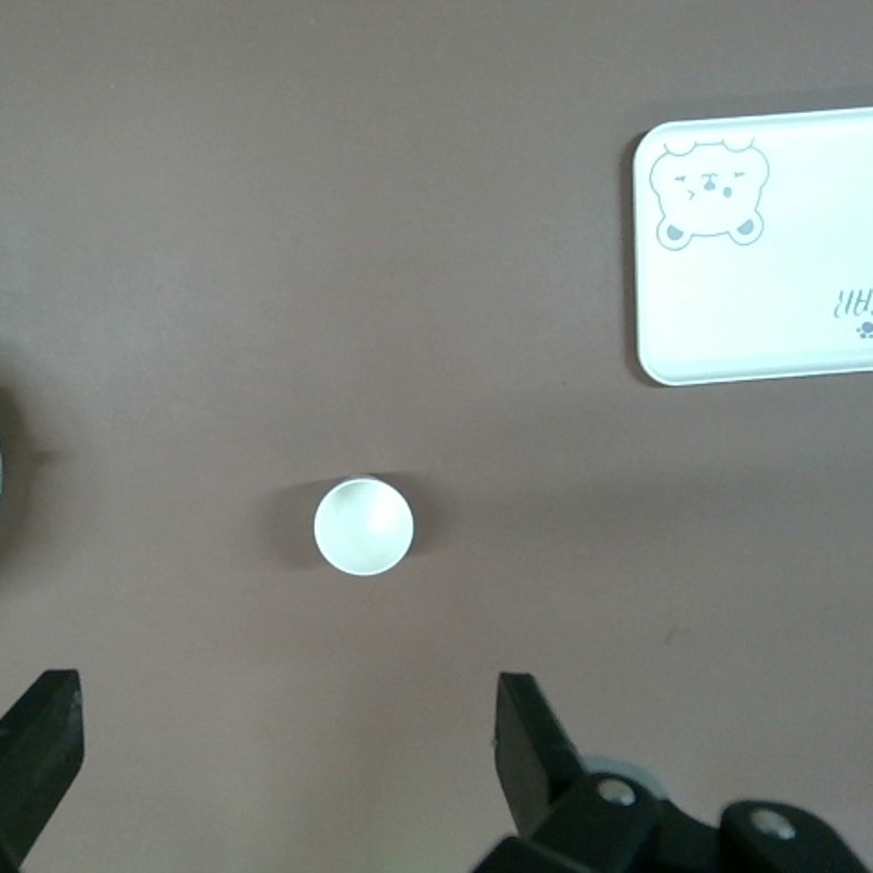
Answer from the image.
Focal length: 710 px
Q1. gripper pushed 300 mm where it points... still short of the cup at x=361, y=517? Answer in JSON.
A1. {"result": true}

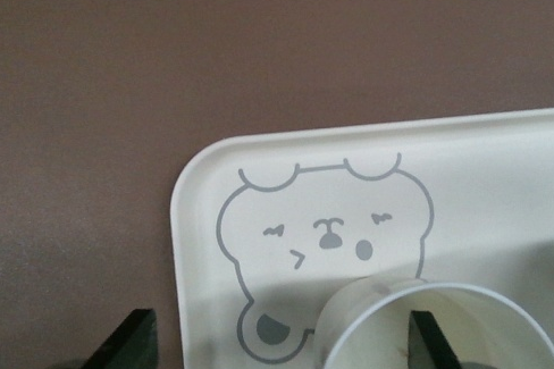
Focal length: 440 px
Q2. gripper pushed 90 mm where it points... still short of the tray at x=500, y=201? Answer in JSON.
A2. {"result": false}

